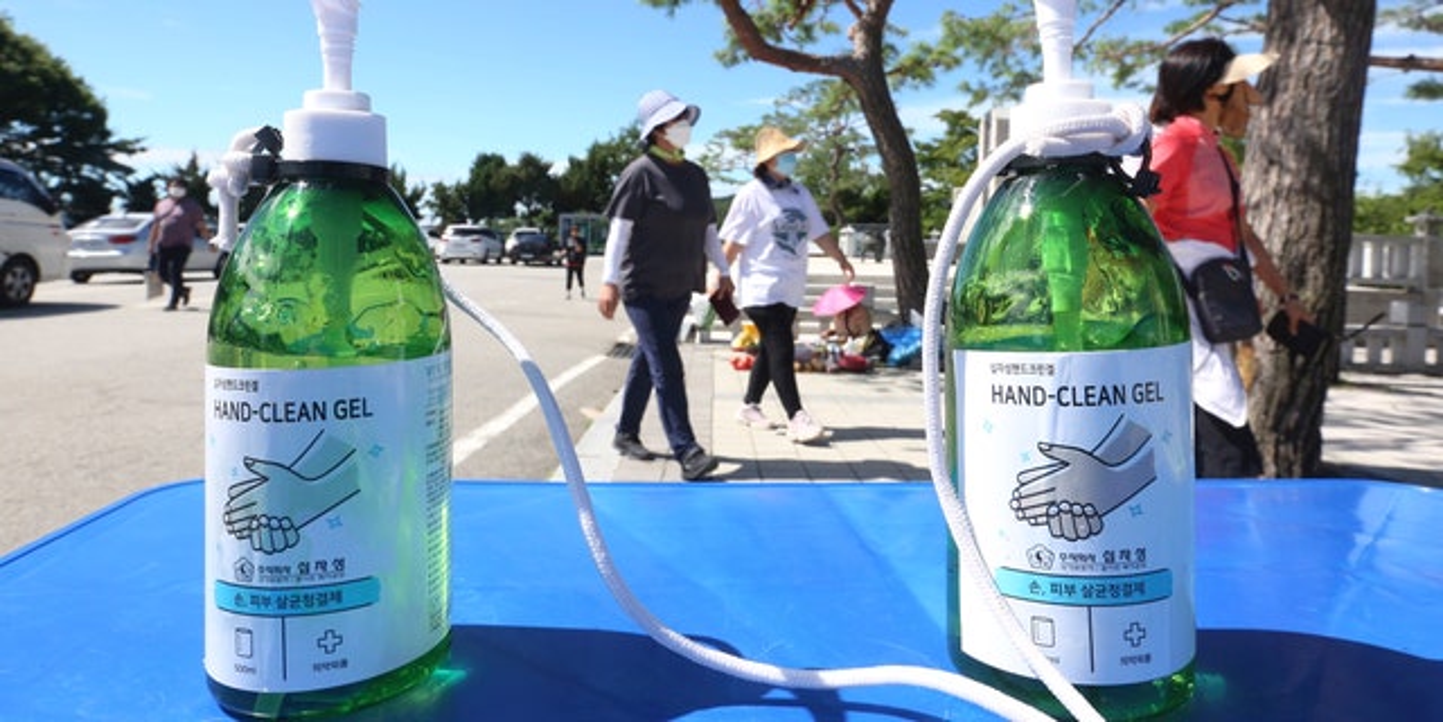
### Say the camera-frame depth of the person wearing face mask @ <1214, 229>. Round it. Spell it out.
Fifteen feet.

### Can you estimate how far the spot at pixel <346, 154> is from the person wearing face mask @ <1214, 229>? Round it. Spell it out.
Eleven feet.

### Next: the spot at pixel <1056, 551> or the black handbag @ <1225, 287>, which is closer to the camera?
The spot at pixel <1056, 551>.

